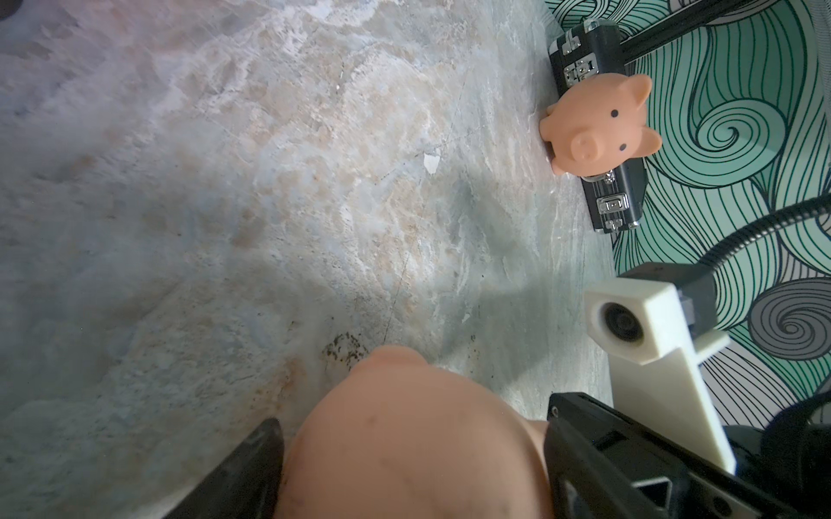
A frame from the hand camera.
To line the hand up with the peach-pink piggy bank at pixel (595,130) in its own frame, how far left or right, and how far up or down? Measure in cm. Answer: Right by 21.2 centimeters and up by 6.7 centimeters
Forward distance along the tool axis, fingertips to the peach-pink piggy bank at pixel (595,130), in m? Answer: 0.296 meters
